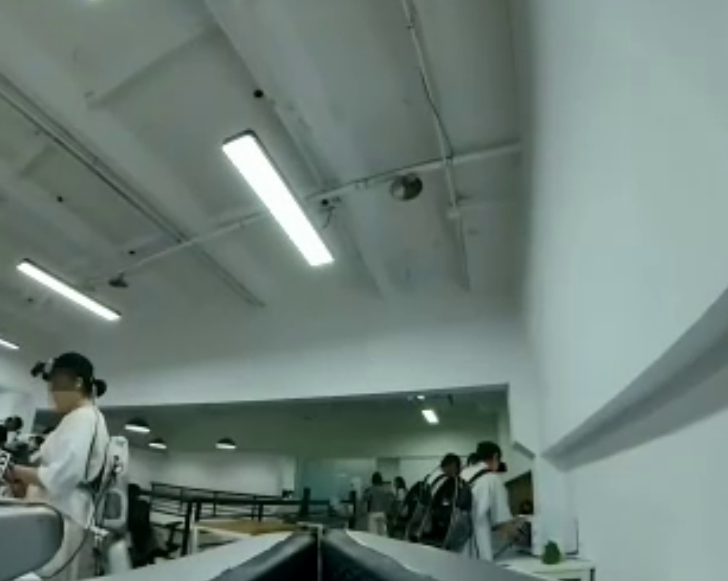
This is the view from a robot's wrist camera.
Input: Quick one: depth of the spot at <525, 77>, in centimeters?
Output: The spot at <525, 77> has a depth from the camera of 161.2 cm.
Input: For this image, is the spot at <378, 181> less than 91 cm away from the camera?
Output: No.
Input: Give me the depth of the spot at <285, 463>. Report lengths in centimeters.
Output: The depth of the spot at <285, 463> is 449.1 cm.
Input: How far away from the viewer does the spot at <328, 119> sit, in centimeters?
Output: In camera coordinates, the spot at <328, 119> has a depth of 224.4 cm.
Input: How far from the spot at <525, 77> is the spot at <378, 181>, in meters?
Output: The real-world distance between the spot at <378, 181> and the spot at <525, 77> is approximately 1.013 m.
